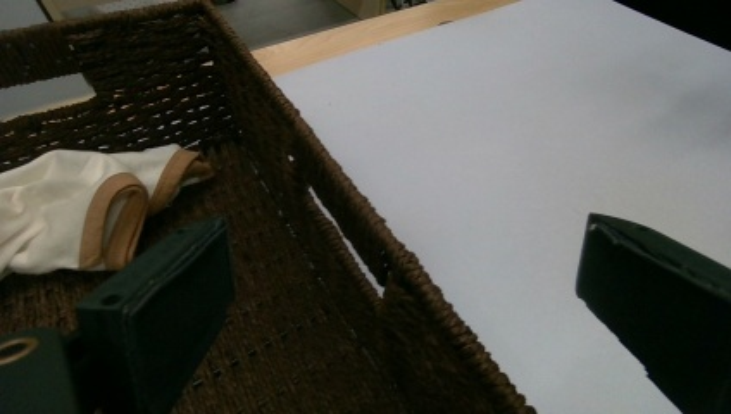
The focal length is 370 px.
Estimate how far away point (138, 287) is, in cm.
6.0
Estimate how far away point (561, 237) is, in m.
0.281
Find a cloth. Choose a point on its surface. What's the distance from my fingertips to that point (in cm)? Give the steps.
Where the fingertips would meet: at (399, 228), depth ≈ 11.2 cm
Cloth: at (61, 214), depth ≈ 22.1 cm
Forward = object depth - fingertip depth = 22.1 - 11.2 = 10.9 cm
Right of the fingertips ≈ -19.2 cm
Down from the fingertips ≈ -0.2 cm
Distance = √(forward² + right² + down²) = √(10.9² + (-19.2)² + (-0.2)²) = 22.1 cm
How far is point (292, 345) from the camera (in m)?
0.219
